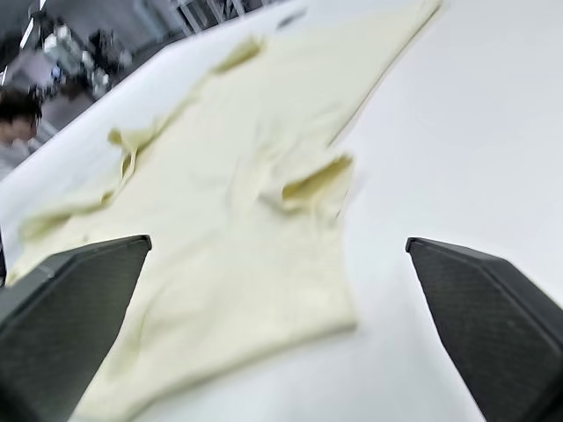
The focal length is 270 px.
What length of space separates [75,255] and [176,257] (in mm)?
116

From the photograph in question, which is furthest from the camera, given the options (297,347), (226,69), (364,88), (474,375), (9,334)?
(226,69)

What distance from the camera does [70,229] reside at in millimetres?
291

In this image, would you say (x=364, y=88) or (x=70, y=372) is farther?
(x=364, y=88)

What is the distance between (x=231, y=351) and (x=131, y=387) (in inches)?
2.19

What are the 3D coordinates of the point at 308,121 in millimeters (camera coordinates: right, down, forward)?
(22, -82, 209)

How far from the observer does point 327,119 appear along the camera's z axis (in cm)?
20.0

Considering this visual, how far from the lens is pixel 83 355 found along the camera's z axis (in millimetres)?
67

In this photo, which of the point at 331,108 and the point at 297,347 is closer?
the point at 297,347

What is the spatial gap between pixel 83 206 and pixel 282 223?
270mm

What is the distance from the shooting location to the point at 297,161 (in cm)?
18.1

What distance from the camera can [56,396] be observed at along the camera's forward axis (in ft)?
0.188

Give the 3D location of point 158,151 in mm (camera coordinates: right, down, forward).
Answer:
(-148, -91, 325)

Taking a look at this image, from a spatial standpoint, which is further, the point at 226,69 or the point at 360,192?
the point at 226,69

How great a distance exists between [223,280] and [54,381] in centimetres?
9.3

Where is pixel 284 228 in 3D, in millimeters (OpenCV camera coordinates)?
(2, 1, 152)

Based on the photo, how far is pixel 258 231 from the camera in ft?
0.529

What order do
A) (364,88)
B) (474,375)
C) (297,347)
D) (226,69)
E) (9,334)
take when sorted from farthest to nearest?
(226,69) > (364,88) > (297,347) > (474,375) > (9,334)

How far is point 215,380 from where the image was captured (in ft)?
0.379

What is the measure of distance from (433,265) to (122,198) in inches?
11.66

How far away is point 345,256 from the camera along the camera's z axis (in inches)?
4.85

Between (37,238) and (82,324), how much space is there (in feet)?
1.140

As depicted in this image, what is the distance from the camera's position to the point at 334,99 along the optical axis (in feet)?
0.697
